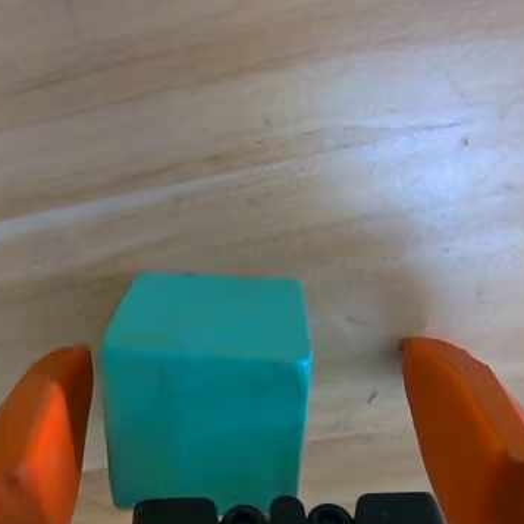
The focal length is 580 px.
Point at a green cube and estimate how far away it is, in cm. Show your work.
Pixel: (207, 388)
Edge pixels: (103, 394), (308, 394)
Span in pixels = 308 - 103 = 205 px
Real span ~ 3.9 cm
Depth = focal length * real span / span in pixels = 580 * 3.9 / 205 = 11.0 cm
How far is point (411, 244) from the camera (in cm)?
13.4
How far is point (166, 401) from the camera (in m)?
0.111
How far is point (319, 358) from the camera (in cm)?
15.0
